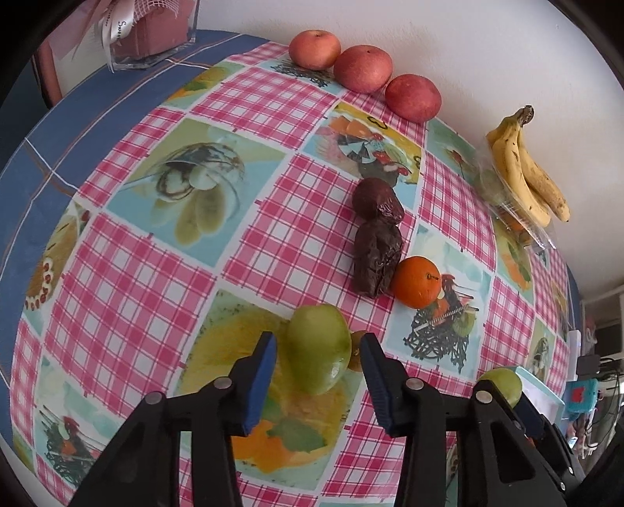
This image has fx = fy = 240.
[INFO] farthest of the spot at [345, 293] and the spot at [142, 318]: The spot at [345, 293].
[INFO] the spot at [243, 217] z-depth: 163 millimeters.
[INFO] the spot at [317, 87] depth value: 228 millimeters.
